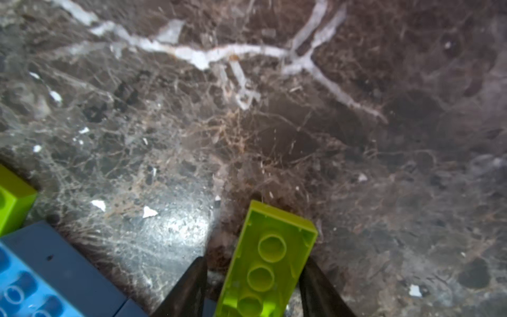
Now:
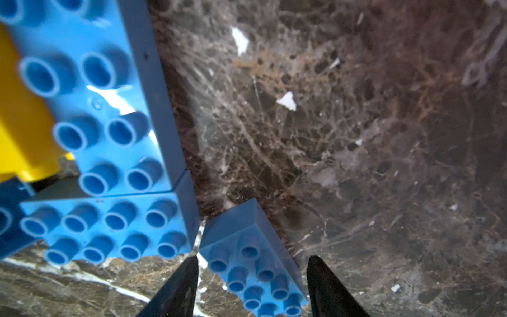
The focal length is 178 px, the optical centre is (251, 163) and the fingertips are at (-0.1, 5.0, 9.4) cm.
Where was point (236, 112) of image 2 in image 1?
[127, 241]
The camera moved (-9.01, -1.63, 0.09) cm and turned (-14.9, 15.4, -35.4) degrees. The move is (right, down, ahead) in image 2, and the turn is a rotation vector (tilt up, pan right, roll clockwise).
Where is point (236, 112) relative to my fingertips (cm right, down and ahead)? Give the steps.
Same point in image 1: (127, 241)
Lens distortion: small
With the camera's turn undone = (127, 241) rotated by (14.9, -15.4, 35.4) degrees = (27, 84)
Disparity in x = 27 - 236 = -209 px
Pixels from centre = 27 - 251 = -224 px
Depth = (focal length * move right - pixels from centre * move ahead) / disparity = (178 * (-9.01) - (-224) * 0.09) / (-209) = (-1603.78 - (-20.16)) / (-209) = -1583.62 / (-209) = 7.6 cm
Right of the camera = (x - centre x) * depth / focal length = (236 - 251) * 7.6 / 178 = -0.6 cm
Down from the camera = (y - centre y) * depth / focal length = (112 - 163) * 7.6 / 178 = -2.2 cm
From the fingertips = (right, down, depth) - fingertips = (-0.6, -2.2, 7.6) - (-0.1, 5.0, 9.4) = (-0.5, -7.2, -1.8) cm
Between the fingers? no
